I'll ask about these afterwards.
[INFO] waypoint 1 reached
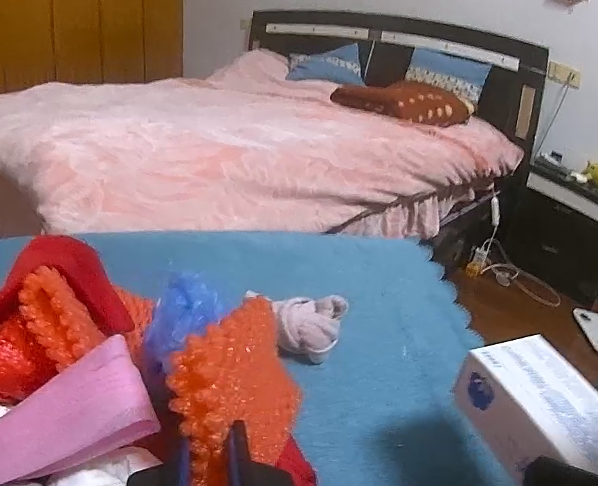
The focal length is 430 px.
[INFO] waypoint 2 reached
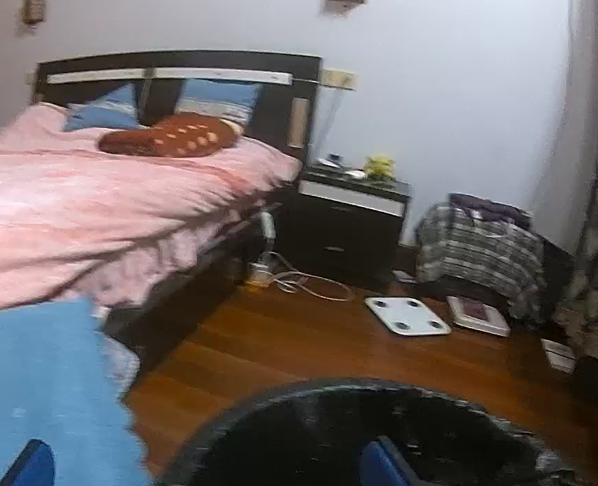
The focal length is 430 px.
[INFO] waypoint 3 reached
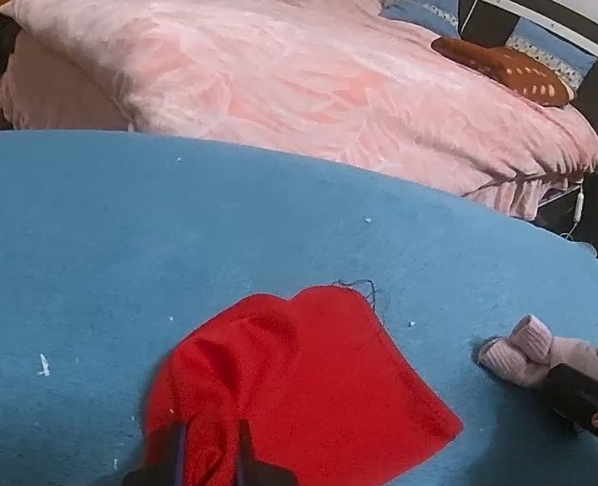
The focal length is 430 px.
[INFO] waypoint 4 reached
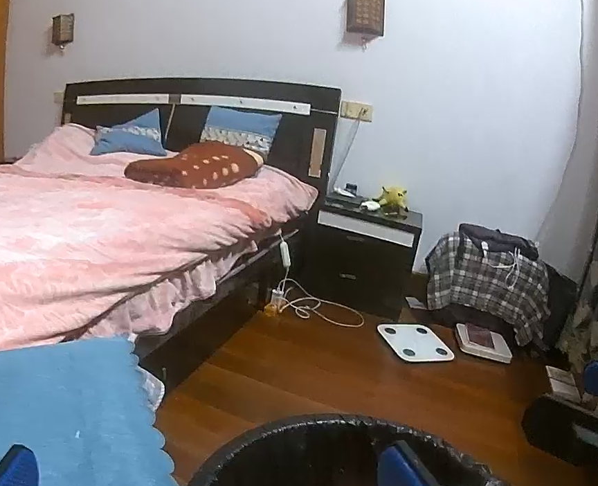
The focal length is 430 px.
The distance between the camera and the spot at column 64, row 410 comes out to 40.8 centimeters.
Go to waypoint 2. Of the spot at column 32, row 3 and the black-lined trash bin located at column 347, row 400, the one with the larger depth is the spot at column 32, row 3.
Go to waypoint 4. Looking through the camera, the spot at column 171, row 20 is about 234.6 centimeters away.
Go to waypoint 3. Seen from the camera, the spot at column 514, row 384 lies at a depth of 18.1 centimeters.
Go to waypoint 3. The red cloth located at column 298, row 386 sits 13.7 centimeters from the camera.
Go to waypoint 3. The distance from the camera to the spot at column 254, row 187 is 25.8 centimeters.
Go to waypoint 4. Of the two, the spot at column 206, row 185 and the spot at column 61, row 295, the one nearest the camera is the spot at column 61, row 295.
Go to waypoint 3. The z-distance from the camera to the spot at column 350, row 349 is 15.9 centimeters.
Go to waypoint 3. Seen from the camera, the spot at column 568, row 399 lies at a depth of 15.0 centimeters.
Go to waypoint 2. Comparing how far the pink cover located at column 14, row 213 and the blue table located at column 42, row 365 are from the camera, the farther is the pink cover.
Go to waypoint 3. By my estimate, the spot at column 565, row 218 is 138.2 centimeters from the camera.
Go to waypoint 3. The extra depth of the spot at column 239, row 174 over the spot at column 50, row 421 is 15.7 centimeters.
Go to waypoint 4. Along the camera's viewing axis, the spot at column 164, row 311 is 108.9 centimeters out.
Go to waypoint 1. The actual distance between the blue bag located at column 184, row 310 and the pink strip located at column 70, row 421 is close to 6.9 centimeters.
